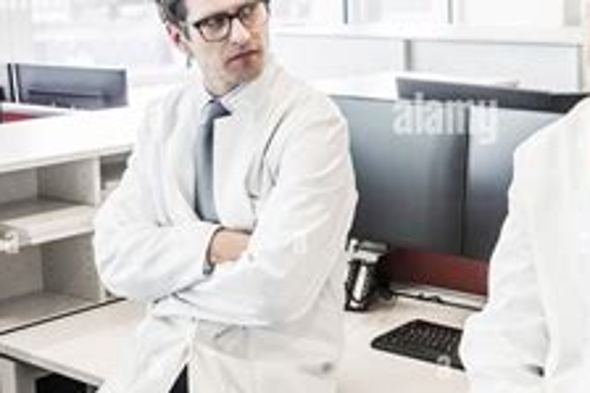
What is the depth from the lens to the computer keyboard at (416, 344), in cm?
180.3
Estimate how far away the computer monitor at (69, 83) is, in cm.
266.0
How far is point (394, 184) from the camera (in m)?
1.897
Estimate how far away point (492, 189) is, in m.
1.802
